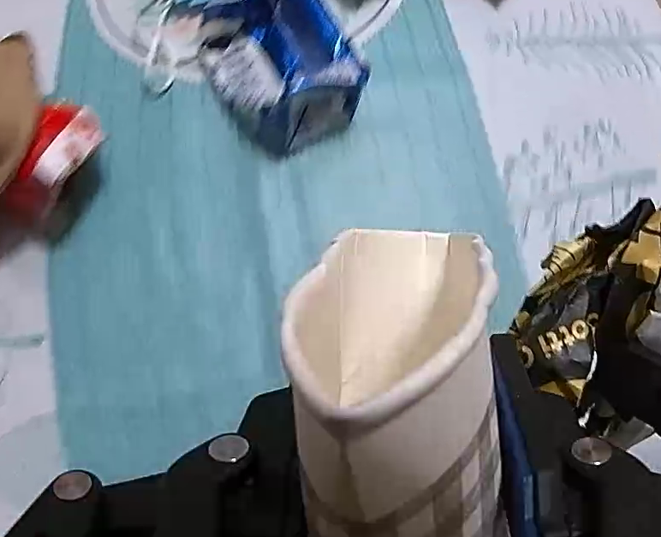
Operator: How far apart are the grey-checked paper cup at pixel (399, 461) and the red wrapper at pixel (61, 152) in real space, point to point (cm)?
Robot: 19.9
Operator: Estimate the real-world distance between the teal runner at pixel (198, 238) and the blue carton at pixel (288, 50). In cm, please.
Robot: 10.2
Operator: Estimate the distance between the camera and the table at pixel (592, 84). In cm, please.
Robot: 27.6
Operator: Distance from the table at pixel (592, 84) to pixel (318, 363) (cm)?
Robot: 28.6
